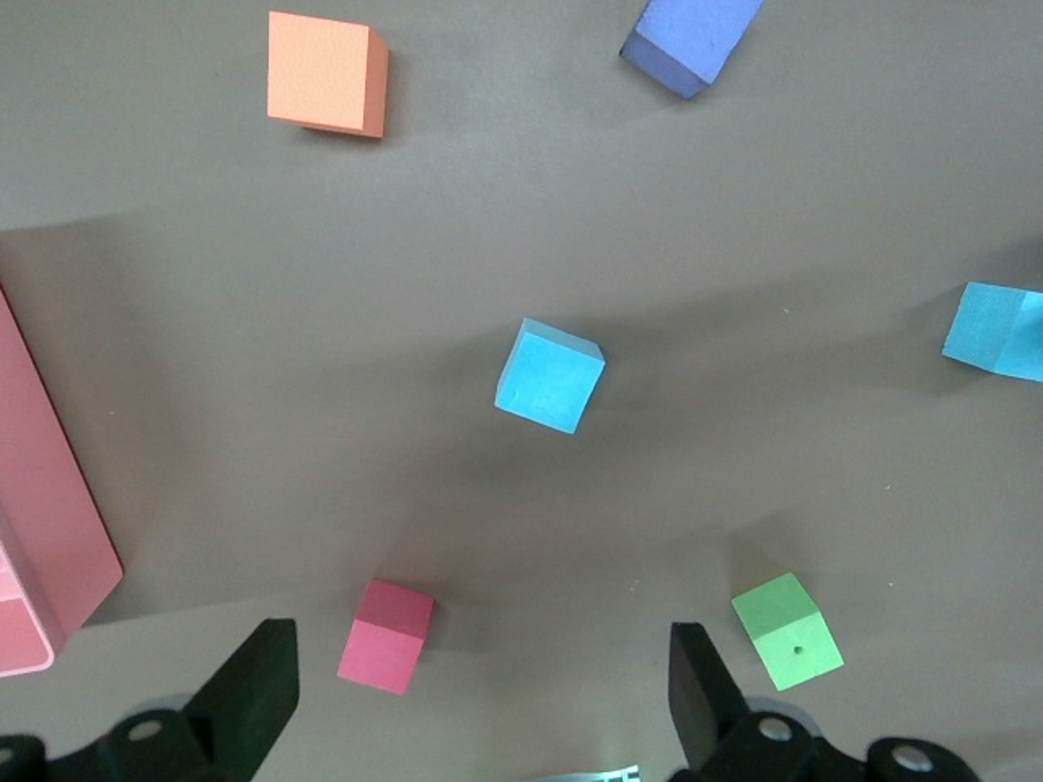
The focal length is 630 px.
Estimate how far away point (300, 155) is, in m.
0.458
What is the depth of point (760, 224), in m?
0.475
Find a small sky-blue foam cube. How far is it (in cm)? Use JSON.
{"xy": [548, 378], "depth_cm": 44.7}
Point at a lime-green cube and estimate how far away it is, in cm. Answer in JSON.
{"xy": [784, 623], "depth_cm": 51.8}
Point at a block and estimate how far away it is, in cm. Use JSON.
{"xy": [328, 64], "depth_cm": 38.4}
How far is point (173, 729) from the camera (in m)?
0.104
